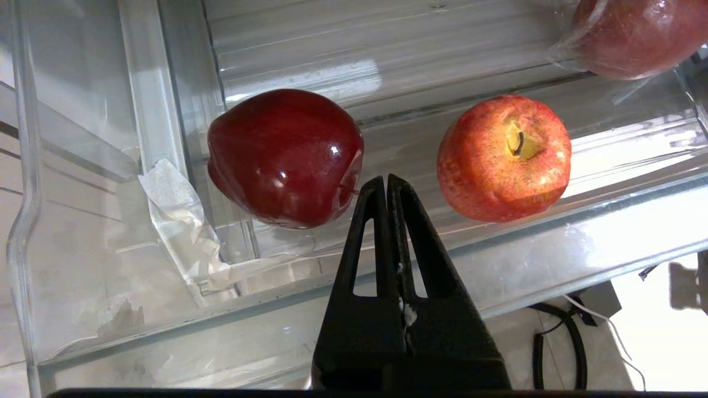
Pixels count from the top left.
**Question:** how far away is the orange-red apple at 503,157 from the camera in this shot
**Answer:** Around 0.190 meters.

**Question:** What width must the gripper clear to close on the dark red apple at 285,157?
**Answer:** My estimate is 0.085 meters.

